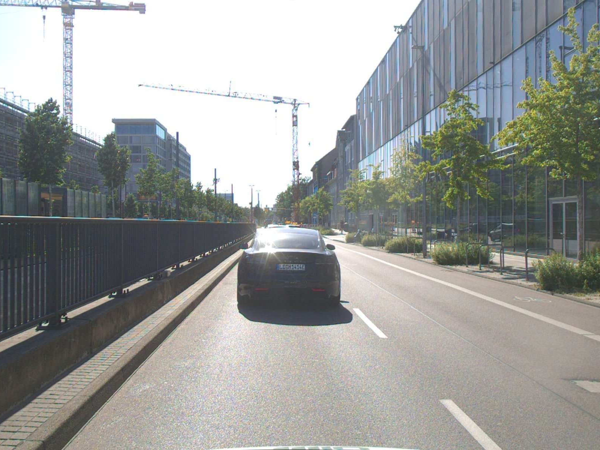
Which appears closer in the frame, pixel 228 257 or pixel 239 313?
pixel 239 313

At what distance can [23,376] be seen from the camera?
4.49 m

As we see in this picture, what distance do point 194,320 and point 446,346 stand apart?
3.93 m

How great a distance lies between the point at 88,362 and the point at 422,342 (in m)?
4.34

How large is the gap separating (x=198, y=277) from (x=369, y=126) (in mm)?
58634

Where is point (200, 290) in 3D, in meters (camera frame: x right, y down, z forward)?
(-2.07, 1.28, 12.52)

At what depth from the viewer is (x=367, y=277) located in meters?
17.7

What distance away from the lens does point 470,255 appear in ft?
81.2

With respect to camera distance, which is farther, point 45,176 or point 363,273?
point 45,176

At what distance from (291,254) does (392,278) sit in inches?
306

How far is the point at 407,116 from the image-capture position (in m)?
51.1

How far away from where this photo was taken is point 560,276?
15218 millimetres

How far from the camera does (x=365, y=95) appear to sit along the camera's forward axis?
7379cm

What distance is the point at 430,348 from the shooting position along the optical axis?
25.6ft

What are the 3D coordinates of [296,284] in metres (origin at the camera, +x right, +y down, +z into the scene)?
(-0.07, 0.94, 10.08)

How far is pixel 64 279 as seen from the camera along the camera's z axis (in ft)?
19.4

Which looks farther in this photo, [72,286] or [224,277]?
[224,277]

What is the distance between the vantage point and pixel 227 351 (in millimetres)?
7236

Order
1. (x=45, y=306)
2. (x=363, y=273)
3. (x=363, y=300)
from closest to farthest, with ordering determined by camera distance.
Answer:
(x=45, y=306) < (x=363, y=300) < (x=363, y=273)

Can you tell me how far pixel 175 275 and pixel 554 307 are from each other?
24.4ft

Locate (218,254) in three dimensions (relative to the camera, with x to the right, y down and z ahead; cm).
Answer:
(-271, 95, 2006)

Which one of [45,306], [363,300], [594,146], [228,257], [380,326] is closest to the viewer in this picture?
[45,306]

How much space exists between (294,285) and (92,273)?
4318 millimetres
